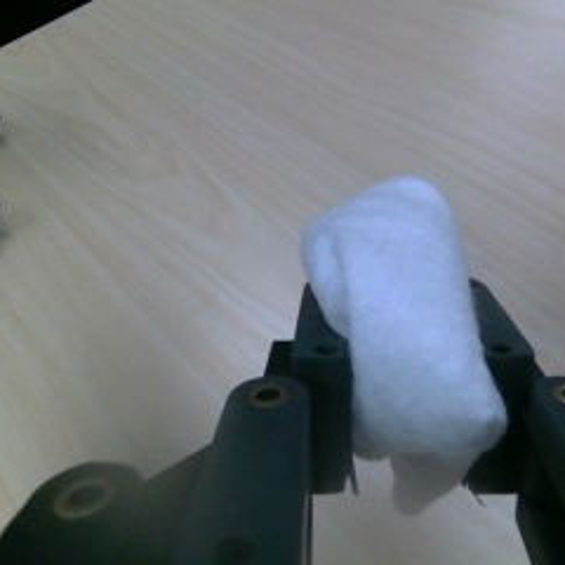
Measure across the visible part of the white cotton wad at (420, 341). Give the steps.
Real size: about 2.1 cm
Edge pixels: (352, 360), (477, 326)
Size in the image = sqrt((477 - 352)^2 + (360 - 326)^2) = 130 px
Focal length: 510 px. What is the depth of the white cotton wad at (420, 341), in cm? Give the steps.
Distance from the camera = focal length * real size / size in the image = 510 * 2.1 / 130 = 8.2 cm
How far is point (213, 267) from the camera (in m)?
0.250
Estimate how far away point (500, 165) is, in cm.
26.5
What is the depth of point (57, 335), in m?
0.238
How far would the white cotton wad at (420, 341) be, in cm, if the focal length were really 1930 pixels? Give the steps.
Distance from the camera = focal length * real size / size in the image = 1930 * 2.1 / 130 = 31.2 cm
